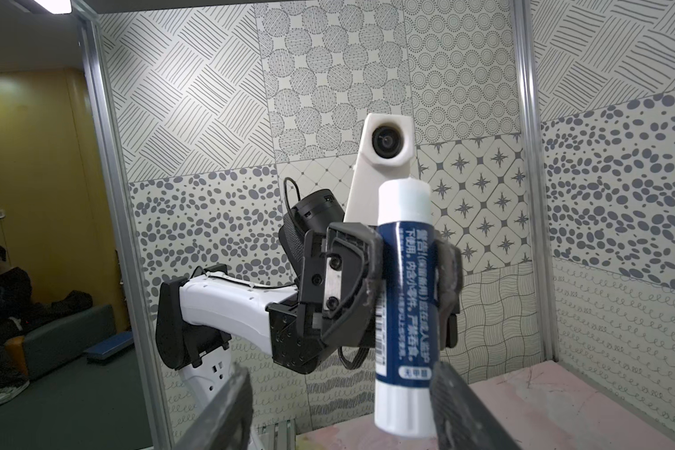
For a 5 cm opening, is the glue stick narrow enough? Yes.
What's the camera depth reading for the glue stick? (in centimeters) 10.9
